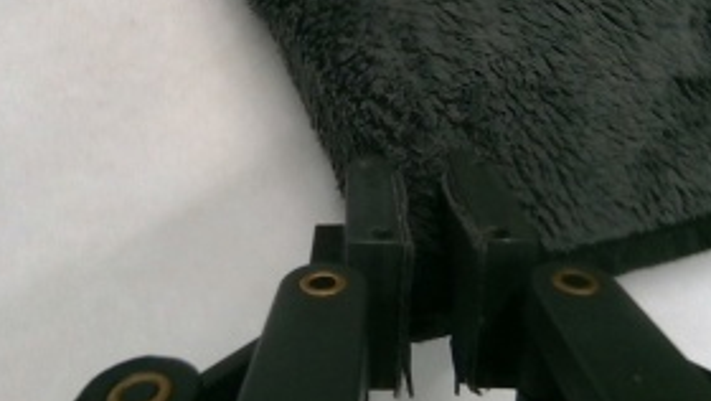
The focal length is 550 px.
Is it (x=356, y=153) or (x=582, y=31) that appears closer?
(x=356, y=153)

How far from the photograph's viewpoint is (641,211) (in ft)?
0.42

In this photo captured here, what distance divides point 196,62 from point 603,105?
0.328ft

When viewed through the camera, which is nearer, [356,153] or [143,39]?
[356,153]

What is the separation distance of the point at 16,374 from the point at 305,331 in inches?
2.68

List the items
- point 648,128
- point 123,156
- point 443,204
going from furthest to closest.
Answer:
point 648,128 > point 123,156 > point 443,204

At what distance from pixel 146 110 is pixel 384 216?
2.61 inches

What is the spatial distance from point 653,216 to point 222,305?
0.10 m

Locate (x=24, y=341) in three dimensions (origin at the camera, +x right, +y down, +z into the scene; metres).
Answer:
(-0.060, 0.026, 0.102)

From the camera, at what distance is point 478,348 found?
3.16 inches

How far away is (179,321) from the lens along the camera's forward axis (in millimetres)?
109

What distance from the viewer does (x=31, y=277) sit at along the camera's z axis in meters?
0.11

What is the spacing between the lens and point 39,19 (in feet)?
0.39

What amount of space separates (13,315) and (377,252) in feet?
0.24

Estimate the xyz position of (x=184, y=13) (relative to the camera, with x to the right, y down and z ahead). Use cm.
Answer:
(-4.1, -4.4, 12.8)

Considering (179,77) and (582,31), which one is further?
(582,31)

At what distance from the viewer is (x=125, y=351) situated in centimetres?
10.6

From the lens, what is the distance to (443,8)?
12.8cm

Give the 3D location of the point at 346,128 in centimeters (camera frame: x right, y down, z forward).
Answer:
(-0.2, -1.4, 10.4)

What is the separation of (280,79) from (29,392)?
7.6 centimetres

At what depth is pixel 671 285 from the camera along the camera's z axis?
129 millimetres

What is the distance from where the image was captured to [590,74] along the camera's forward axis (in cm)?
13.9

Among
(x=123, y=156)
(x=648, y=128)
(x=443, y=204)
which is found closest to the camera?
(x=443, y=204)
